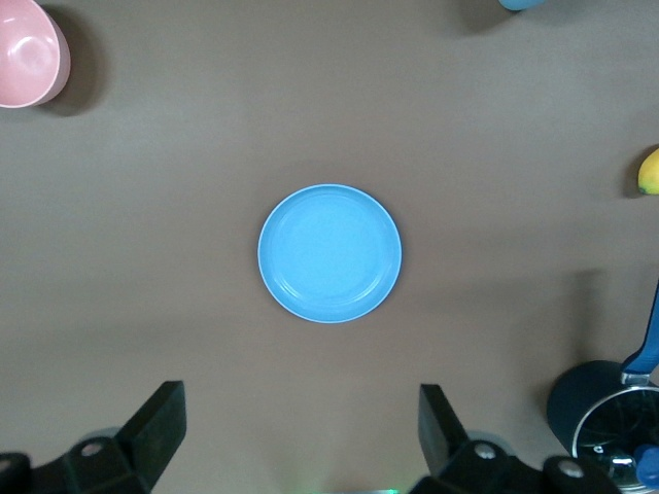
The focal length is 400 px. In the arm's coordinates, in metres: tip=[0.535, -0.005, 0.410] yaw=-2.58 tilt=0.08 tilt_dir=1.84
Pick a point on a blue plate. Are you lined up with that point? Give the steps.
Blue plate: at (331, 254)
Spot straight below the gripper: (328, 235)
Gap right in the picture ≈ 0.004 m
Gap up in the picture ≈ -0.028 m
Picture right, in the arm's axes = (cos(yaw), sin(yaw)) = (cos(-2.58), sin(-2.58)) = (-0.846, -0.533)
Picture up, in the arm's axes = (-sin(yaw), cos(yaw)) = (0.533, -0.846)
Move = gap right * picture right + gap up * picture up = 0.004 * (-0.846, -0.533) + (-0.028) * (0.533, -0.846) = (-0.018, 0.022) m
Goal = tip + move = (0.535, -0.005) + (-0.018, 0.022) = (0.517, 0.017) m
Distance to move = sqrt((-0.018)^2 + 0.022^2) = 0.028 m
Lined up (within 0.02 m)? 0.028 >= 0.02, so no
